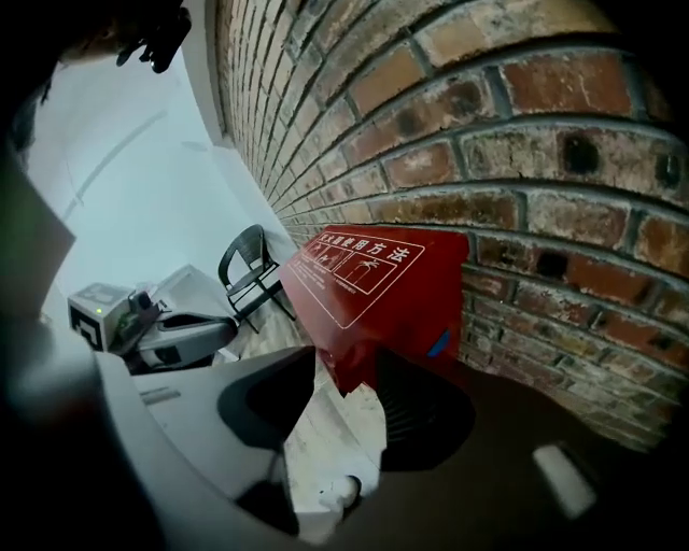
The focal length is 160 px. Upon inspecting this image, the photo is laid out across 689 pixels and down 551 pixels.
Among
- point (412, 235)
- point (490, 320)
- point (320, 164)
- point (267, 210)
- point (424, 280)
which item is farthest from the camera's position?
point (267, 210)

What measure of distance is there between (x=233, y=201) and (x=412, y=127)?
1464mm

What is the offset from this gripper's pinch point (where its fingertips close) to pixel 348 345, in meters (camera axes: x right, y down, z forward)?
(0.009, 0.009, 0.021)

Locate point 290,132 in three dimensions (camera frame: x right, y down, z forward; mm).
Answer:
(-144, -359, 335)

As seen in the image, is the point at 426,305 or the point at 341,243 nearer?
the point at 426,305

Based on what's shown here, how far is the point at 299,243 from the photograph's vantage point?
3.869 feet

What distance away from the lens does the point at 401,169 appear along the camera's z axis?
201 millimetres

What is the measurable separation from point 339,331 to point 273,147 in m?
0.638

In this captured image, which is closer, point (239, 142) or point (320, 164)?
point (320, 164)

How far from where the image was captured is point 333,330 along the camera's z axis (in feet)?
0.483

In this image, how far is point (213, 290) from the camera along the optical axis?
126.4cm

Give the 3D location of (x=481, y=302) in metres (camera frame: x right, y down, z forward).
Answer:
(0.228, 0.054, 0.222)

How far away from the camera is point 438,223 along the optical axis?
20.8 centimetres

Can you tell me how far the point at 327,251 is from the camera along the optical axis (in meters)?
0.299

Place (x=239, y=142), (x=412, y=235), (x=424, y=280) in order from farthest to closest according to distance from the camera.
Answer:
(x=239, y=142)
(x=412, y=235)
(x=424, y=280)

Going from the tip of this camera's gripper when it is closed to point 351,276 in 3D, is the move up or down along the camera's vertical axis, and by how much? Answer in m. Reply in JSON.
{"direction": "up", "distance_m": 0.046}

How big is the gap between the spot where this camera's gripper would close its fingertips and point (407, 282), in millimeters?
90

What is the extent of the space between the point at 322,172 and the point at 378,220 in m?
0.187

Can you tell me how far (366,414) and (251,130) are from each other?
122.4 cm

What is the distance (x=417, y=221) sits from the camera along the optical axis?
239 millimetres

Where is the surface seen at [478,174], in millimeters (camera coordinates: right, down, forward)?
(139, -101, 127)

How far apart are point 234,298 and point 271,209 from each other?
931mm

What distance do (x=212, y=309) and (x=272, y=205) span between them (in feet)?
3.814

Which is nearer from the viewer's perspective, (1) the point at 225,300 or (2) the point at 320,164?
(2) the point at 320,164

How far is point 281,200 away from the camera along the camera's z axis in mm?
822

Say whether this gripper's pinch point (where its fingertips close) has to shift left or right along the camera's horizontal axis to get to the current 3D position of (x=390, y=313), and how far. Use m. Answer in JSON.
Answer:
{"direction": "right", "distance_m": 0.047}

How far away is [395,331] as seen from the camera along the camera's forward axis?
134mm
